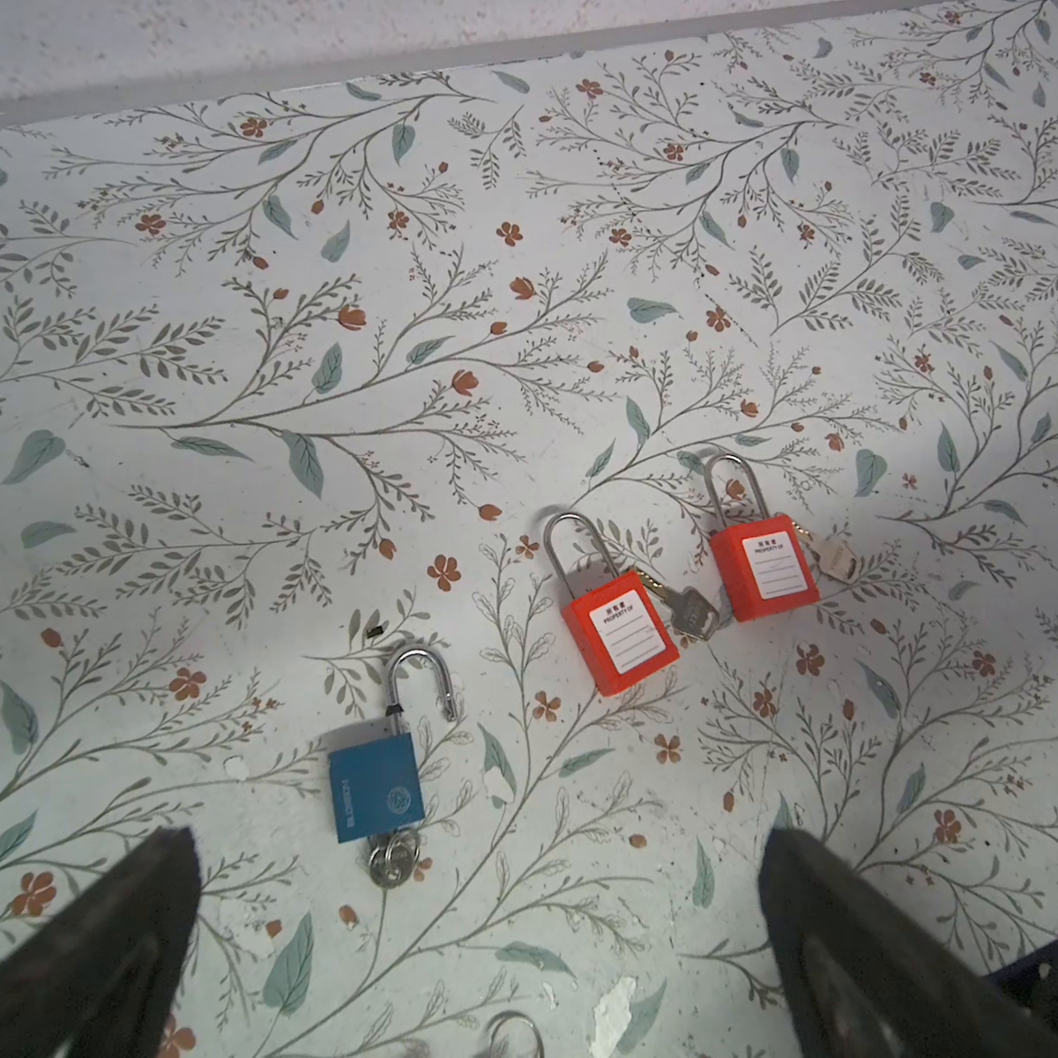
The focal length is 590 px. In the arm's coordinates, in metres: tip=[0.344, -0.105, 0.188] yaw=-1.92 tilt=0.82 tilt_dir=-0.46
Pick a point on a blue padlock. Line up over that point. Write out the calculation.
Blue padlock: pixel (374, 791)
Going straight down, the gripper lands at: (425, 795)
Offset right in the image ~ -0.022 m
Offset up in the image ~ 0.003 m
Image right, in the arm's axes = (cos(yaw), sin(yaw)) = (cos(-1.92), sin(-1.92)) = (-0.342, -0.940)
Image up, in the arm's axes = (-sin(yaw), cos(yaw)) = (0.940, -0.342)
Move = offset right * image right + offset up * image up = -0.022 * (-0.342, -0.940) + 0.003 * (0.940, -0.342) = (0.010, 0.020) m
New position = tip + move = (0.344, -0.105) + (0.010, 0.020) = (0.354, -0.085) m
Distance to move = sqrt(0.010**2 + 0.020**2) = 0.022 m
Already lined up (within 0.02 m)? 0.022 >= 0.02, so no
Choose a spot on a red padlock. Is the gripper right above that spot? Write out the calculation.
Red padlock: pixel (614, 622)
Going straight down, the gripper lands at: (425, 795)
Offset right in the image ~ 0.089 m
Offset up in the image ~ 0.072 m
Image right, in the arm's axes = (cos(yaw), sin(yaw)) = (cos(-1.92), sin(-1.92)) = (-0.342, -0.940)
Image up, in the arm's axes = (-sin(yaw), cos(yaw)) = (0.940, -0.342)
Move = offset right * image right + offset up * image up = 0.089 * (-0.342, -0.940) + 0.072 * (0.940, -0.342) = (0.037, -0.108) m
New position = tip + move = (0.344, -0.105) + (0.037, -0.108) = (0.381, -0.213) m
Distance to move = sqrt(0.037**2 + (-0.108)**2) = 0.114 m
Lined up (within 0.02 m)? 0.114 >= 0.02, so no
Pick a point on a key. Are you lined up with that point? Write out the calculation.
Key: pixel (691, 611)
Going straight down, the gripper lands at: (425, 795)
Offset right in the image ~ 0.138 m
Offset up in the image ~ 0.082 m
Image right, in the arm's axes = (cos(yaw), sin(yaw)) = (cos(-1.92), sin(-1.92)) = (-0.342, -0.940)
Image up, in the arm's axes = (-sin(yaw), cos(yaw)) = (0.940, -0.342)
Move = offset right * image right + offset up * image up = 0.138 * (-0.342, -0.940) + 0.082 * (0.940, -0.342) = (0.030, -0.158) m
New position = tip + move = (0.344, -0.105) + (0.030, -0.158) = (0.374, -0.263) m
Distance to move = sqrt(0.030**2 + (-0.158)**2) = 0.161 m
Lined up (within 0.02 m)? 0.161 >= 0.02, so no
